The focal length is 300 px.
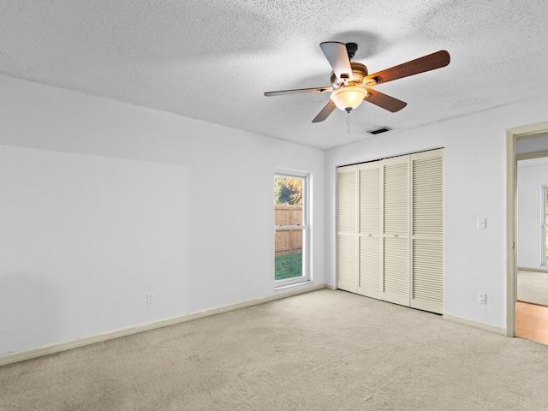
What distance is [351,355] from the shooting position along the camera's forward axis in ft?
8.46

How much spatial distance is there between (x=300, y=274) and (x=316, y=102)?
9.55 ft

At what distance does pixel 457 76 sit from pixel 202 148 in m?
2.72

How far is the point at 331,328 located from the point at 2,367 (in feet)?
9.65

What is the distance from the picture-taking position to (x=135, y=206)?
10.2 ft

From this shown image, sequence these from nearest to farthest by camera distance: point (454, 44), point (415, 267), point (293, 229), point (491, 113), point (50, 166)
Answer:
point (454, 44) < point (50, 166) < point (491, 113) < point (415, 267) < point (293, 229)

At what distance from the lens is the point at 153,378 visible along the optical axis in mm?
2240

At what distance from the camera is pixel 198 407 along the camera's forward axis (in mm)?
1898

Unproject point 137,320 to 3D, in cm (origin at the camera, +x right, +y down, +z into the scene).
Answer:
(-144, 121, 311)

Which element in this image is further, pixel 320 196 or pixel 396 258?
pixel 320 196

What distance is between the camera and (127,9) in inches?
66.9

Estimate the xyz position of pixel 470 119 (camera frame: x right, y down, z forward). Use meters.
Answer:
(2.23, -0.98, 3.35)

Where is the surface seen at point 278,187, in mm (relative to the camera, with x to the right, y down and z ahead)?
(74, -276, 4645)

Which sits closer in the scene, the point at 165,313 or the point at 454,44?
the point at 454,44

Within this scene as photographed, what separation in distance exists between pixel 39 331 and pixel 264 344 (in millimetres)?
1977

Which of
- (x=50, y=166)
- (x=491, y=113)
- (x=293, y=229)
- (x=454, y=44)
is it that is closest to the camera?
(x=454, y=44)

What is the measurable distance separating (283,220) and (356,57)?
2.84 m

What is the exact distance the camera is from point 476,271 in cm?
327

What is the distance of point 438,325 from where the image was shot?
3.29 m

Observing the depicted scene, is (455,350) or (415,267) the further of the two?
(415,267)

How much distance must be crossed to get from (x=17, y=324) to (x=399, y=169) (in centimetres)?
450

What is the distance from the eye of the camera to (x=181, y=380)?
2.21m

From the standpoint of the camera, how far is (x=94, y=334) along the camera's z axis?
2.85 m
